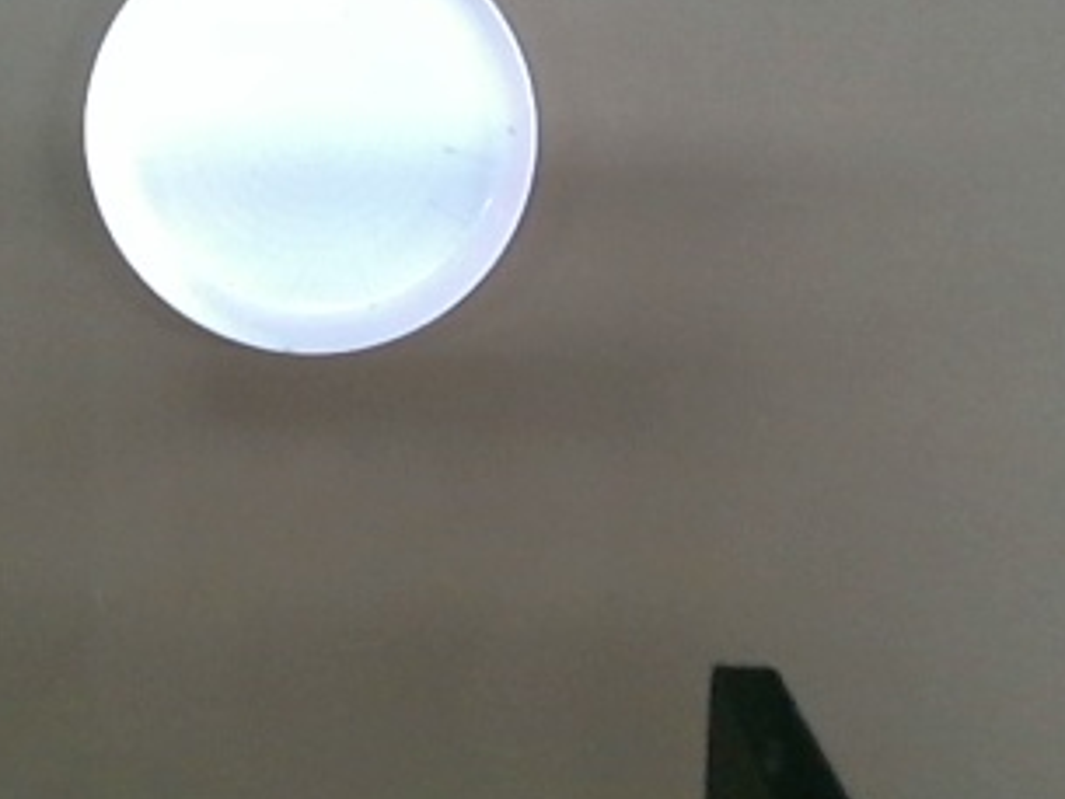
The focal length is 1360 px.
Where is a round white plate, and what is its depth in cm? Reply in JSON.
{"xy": [309, 92], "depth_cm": 56.8}
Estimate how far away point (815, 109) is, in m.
0.581
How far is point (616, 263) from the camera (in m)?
0.593
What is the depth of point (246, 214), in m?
0.578
